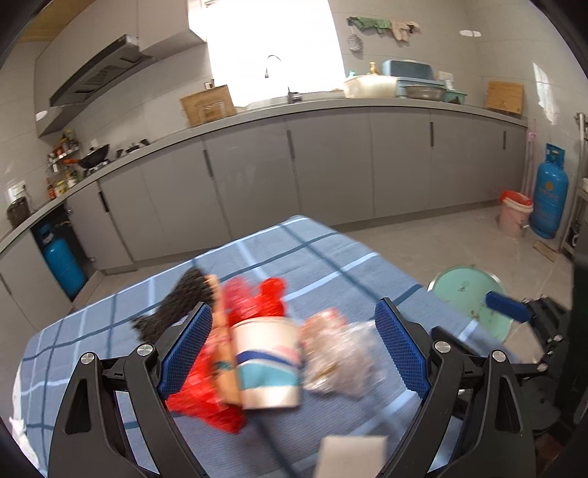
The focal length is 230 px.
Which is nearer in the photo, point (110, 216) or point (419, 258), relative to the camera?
point (419, 258)

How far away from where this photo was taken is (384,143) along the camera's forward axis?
1.057m

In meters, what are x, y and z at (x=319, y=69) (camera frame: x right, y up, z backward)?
(0.202, 1.228, -1.275)

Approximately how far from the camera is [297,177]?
3.740 ft

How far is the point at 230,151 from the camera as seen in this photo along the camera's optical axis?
1.045m

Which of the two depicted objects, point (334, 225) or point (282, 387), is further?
point (334, 225)

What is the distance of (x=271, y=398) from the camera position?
0.528 ft

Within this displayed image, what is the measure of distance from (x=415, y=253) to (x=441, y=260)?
0.509ft

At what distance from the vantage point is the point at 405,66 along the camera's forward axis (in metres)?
1.069

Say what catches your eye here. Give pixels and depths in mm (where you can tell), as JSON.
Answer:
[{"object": "blue gas cylinder", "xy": [549, 193]}, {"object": "crumpled clear bag", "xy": [339, 353]}, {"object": "dark scrubber", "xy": [176, 305], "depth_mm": 216}, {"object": "red plastic wrapper", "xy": [254, 298], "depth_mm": 247}, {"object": "pink bucket", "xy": [515, 213]}, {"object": "tipped paper cup", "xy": [266, 361], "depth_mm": 183}]

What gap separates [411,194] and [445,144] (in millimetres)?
398

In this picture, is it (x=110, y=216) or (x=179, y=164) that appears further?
(x=110, y=216)

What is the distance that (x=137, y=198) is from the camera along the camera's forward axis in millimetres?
1119

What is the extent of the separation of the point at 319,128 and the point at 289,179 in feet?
1.013

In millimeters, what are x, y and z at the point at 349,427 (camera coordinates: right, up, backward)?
(55, -176, -156)

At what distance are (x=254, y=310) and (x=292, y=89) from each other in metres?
1.601

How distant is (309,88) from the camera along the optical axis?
1.354m

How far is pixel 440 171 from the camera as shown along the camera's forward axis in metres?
1.138
